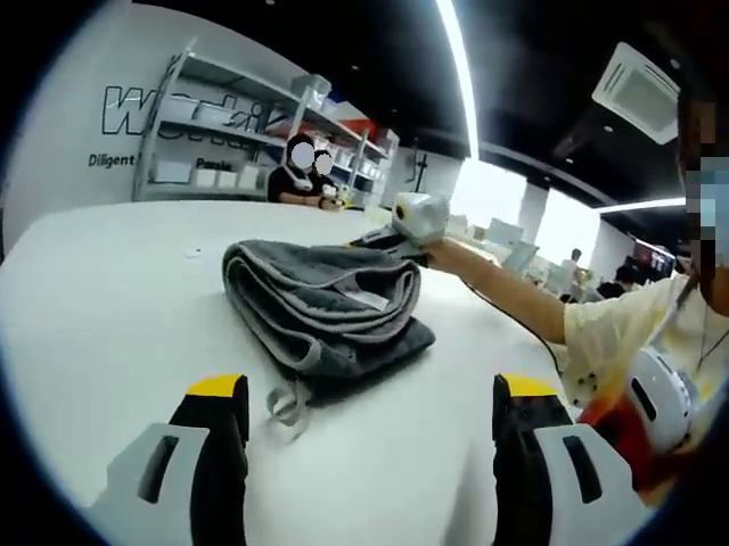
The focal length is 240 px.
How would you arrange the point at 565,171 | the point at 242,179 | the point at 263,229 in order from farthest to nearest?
the point at 565,171 → the point at 242,179 → the point at 263,229

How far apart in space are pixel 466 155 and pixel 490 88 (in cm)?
294.5

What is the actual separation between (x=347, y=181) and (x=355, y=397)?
405.6 cm

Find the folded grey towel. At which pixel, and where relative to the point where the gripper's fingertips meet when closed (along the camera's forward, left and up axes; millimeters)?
[325,300], offset (65, 32, 29)

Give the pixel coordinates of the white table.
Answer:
[113,296]

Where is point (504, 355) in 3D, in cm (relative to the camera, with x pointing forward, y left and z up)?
(29.0, -19.1, -11.6)

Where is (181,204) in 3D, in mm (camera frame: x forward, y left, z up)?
(676, 698, 259)

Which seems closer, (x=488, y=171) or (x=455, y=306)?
(x=455, y=306)

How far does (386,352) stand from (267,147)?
10.463 ft

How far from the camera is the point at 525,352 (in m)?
0.310

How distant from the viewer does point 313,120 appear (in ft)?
8.910

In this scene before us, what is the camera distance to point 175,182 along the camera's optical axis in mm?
1564

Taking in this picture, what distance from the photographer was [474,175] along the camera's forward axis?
5263 millimetres

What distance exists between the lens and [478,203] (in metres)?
5.319

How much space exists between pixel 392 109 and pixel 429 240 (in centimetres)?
475.7

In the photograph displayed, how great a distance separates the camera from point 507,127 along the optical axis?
3.280 metres

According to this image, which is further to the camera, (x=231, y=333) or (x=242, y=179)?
(x=242, y=179)

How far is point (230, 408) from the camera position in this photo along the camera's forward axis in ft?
0.233

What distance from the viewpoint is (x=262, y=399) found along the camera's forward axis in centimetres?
14.1
